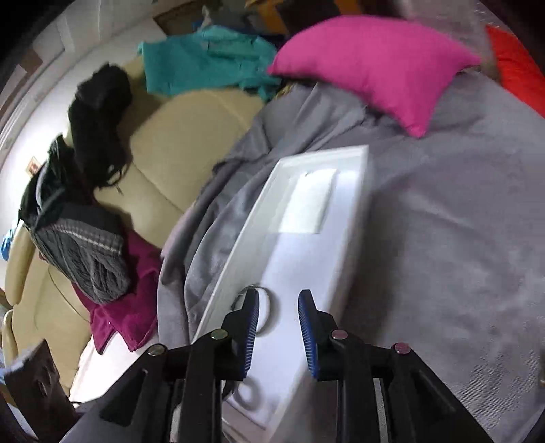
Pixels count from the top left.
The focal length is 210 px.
Q1. camera to the spot at pixel (218, 322) distance pls
Answer in cm.
A1. 23.3 cm.

Q2. How far is it from the spot at pixel (335, 215) over to the spot at pixel (365, 165)? Answer in cm.
A2. 6.9 cm.

Q3. Work out how far the spot at pixel (218, 322) is from the spot at pixel (399, 132). Answer in cm.
A3. 40.0 cm.

